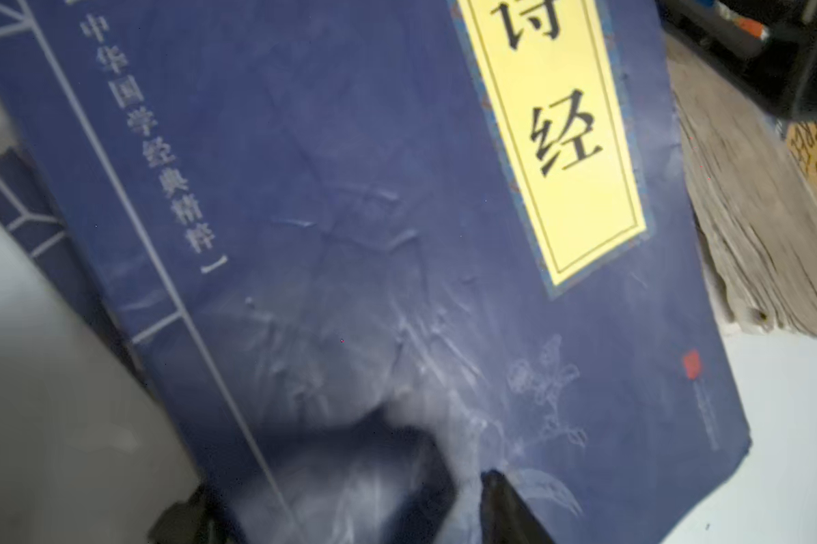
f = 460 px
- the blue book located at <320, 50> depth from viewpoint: 4 inches
